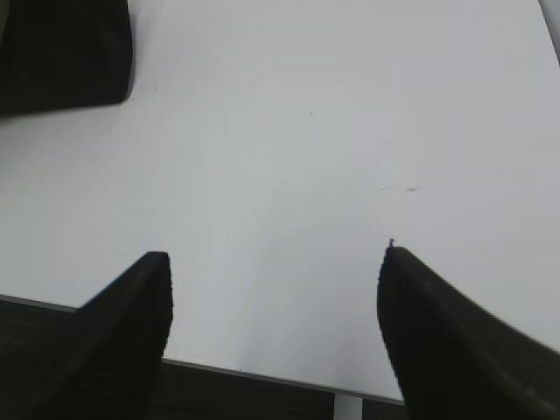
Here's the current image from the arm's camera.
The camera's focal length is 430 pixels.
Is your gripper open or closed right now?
Your gripper is open.
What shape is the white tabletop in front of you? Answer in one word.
Rectangular
What is the depth value of the surface at x=49, y=133?
roughly 42.2 cm
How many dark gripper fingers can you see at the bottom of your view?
There are two dark gripper fingers.
Seen from the camera, which is farther off, the surface at x=108, y=235 or the surface at x=409, y=65?
the surface at x=409, y=65
Is the distance from the camera to the surface at x=29, y=274 smaller than the distance from the camera to the surface at x=409, y=202?
yep
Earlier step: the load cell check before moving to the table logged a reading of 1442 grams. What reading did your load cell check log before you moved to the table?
The load cell check logged 1442 grams.
Checking: how far is the spot seen at x=61, y=52 from my camera right now?
roughly 38.7 cm
